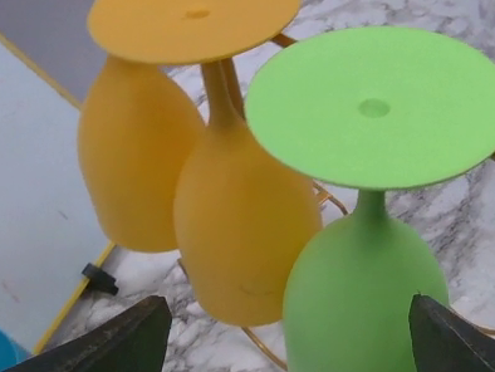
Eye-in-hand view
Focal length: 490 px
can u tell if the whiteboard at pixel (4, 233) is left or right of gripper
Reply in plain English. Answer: Left, no doubt.
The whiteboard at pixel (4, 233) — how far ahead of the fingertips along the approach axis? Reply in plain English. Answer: 20.7 centimeters or so.
